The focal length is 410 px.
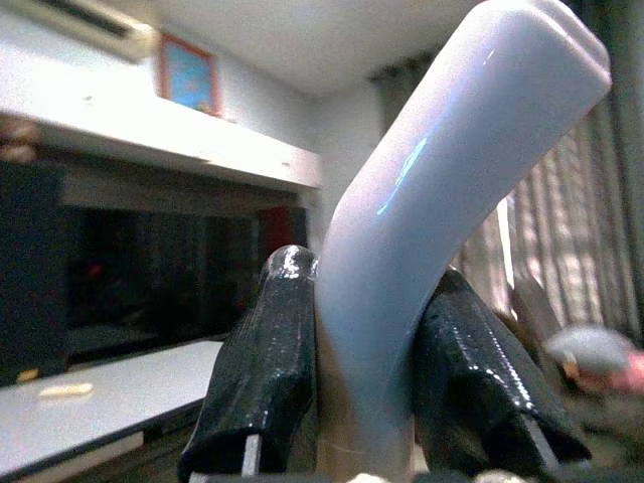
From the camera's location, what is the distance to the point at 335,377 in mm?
71

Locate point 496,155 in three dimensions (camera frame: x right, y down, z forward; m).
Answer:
(0.027, -0.013, 0.064)

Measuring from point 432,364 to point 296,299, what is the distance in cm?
2.4

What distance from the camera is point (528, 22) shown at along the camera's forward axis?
61mm

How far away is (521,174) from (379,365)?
3.9 centimetres

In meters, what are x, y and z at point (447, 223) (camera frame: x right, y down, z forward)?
(0.020, -0.002, 0.065)

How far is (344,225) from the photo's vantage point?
70 millimetres

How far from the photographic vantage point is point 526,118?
0.207 feet

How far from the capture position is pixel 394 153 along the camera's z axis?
0.223 feet

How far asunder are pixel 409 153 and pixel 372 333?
30 mm

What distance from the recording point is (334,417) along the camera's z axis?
7.3cm

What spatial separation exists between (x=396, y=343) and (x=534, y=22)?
54 millimetres

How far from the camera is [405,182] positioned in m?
0.065

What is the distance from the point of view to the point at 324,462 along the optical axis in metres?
0.079

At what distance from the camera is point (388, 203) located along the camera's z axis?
6.6cm

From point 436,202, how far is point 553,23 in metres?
0.032

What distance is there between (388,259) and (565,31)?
1.70 inches

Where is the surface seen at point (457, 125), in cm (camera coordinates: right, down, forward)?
(2.1, -1.7, 6.3)
